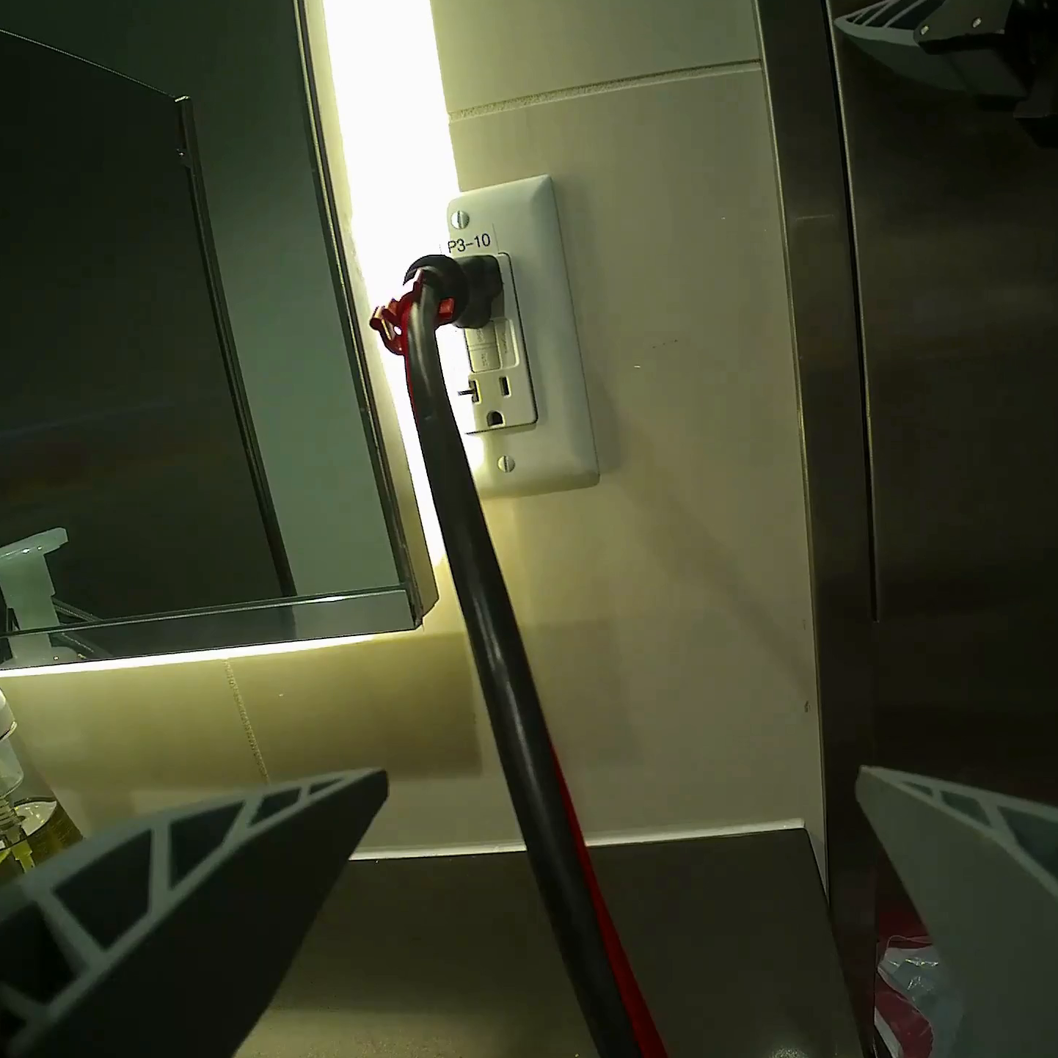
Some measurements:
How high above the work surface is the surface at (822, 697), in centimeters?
Its height is 7.2 cm.
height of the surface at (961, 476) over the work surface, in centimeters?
It's 16.4 cm up.
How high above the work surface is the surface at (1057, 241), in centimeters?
Its height is 25.4 cm.
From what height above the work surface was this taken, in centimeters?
The camera is at 23.8 cm.
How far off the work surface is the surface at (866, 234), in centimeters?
It's 26.4 cm up.
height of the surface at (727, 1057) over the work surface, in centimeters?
It's 0.0 cm up.
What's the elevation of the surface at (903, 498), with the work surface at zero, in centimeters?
Its height is 15.8 cm.
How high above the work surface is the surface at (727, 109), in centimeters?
It's 31.8 cm up.
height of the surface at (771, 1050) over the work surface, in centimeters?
It's 0.0 cm up.
